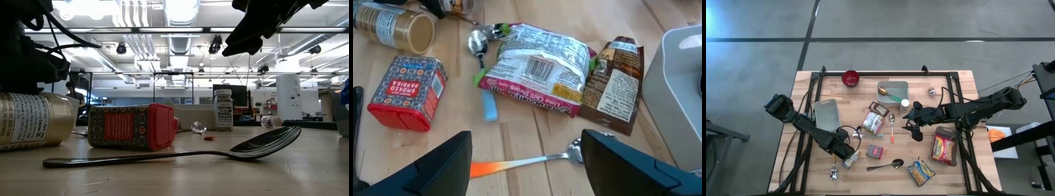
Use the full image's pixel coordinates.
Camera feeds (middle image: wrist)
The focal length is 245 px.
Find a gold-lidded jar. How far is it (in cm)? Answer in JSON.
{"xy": [390, 24], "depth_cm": 33.4}
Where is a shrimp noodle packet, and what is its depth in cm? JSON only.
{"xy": [536, 67], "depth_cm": 28.1}
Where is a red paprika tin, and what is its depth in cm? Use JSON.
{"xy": [408, 92], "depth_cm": 28.0}
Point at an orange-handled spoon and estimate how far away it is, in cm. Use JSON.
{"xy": [525, 163], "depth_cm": 27.1}
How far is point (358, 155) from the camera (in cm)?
29.0
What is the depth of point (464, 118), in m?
0.308
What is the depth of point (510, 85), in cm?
29.1
